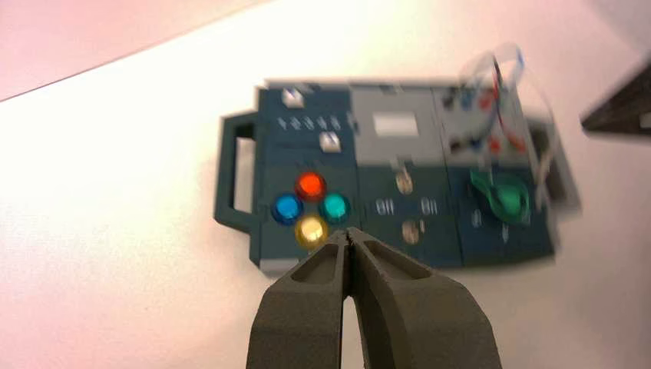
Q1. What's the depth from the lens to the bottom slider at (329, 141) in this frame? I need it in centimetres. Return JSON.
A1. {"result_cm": 36.1}

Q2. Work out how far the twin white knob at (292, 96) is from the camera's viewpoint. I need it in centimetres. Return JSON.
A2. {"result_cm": 37.5}

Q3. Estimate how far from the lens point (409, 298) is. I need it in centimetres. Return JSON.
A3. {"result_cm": 7.7}

